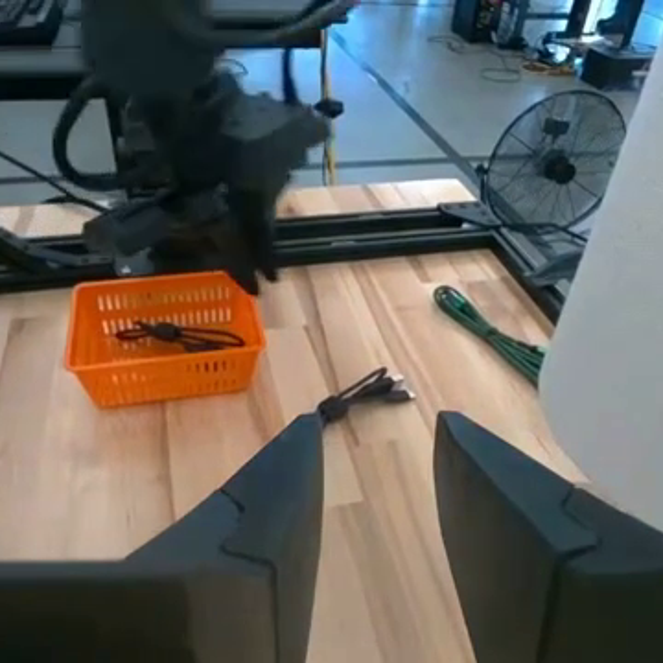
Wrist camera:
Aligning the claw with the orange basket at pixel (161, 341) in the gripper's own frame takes 15.6 centimeters left and 13.3 centimeters down.
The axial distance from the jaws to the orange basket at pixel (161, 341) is 39.2 centimeters.
